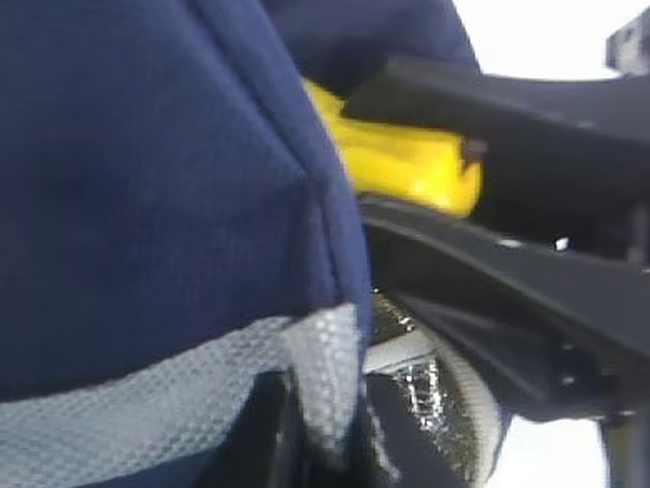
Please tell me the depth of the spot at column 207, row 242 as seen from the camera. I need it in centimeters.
About 12.0 cm
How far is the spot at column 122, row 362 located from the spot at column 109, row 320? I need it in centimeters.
About 0.7 cm
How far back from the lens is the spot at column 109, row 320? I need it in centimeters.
About 12.7 cm
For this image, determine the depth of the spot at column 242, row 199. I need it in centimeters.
About 11.6 cm
